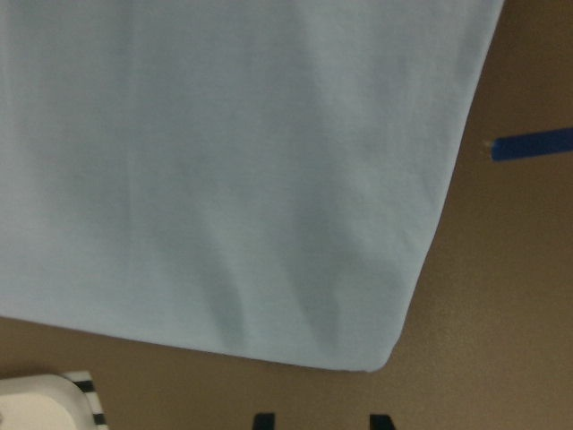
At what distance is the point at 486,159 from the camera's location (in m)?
0.185

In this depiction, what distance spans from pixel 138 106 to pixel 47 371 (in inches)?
5.83

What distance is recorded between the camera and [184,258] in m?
0.201

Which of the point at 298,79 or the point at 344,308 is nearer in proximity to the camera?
the point at 298,79

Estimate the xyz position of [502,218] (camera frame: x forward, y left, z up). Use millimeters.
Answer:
(189, -98, -2)

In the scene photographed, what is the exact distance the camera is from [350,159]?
0.187 metres

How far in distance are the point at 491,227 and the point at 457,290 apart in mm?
34

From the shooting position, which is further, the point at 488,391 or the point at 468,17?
the point at 488,391

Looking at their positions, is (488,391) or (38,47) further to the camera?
(488,391)

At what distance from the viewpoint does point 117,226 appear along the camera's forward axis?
19.8cm

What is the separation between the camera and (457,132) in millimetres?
183

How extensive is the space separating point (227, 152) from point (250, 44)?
48mm

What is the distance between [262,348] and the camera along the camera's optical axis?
8.25 inches

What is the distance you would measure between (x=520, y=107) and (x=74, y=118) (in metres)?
0.197

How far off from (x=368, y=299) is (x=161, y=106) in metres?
0.132

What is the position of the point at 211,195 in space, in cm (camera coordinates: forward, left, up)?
(19.3, 3.5, 0.8)

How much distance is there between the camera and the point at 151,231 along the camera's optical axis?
0.650ft

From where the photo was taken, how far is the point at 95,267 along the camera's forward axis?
20.3 cm

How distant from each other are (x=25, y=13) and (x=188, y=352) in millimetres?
172

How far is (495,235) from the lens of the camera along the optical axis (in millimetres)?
190

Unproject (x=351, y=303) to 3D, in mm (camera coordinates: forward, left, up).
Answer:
(203, -31, -44)
